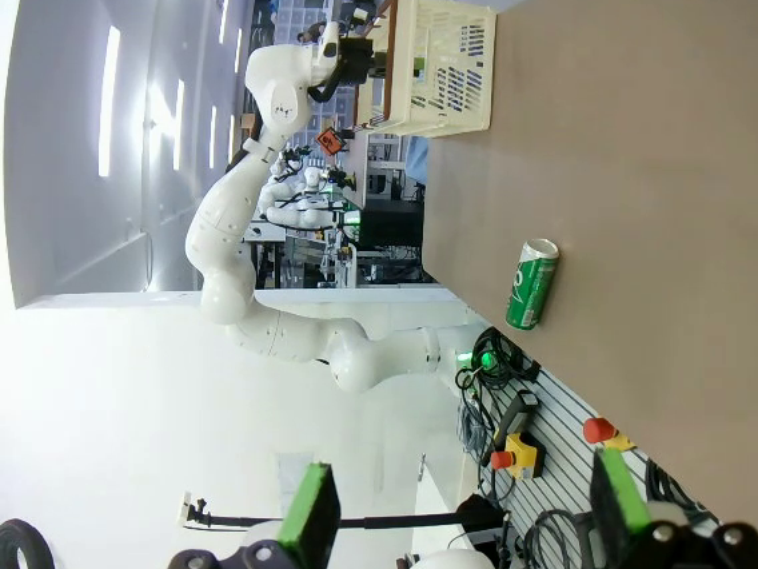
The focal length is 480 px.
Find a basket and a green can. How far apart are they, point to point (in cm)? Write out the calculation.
Basket: at (437, 42), depth ≈ 78.7 cm
Green can: at (538, 262), depth ≈ 66.3 cm
Gap across the image ≈ 44.6 cm
Depth gap = 78.7 - 66.3 = 12.4 cm
Straight-line distance = sqrt(gap across the image^2 + depth gap^2) = sqrt(44.6^2 + 12.4^2) = 46.3 cm
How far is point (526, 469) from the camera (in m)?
0.968
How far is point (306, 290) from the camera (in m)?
2.127
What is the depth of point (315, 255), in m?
3.834
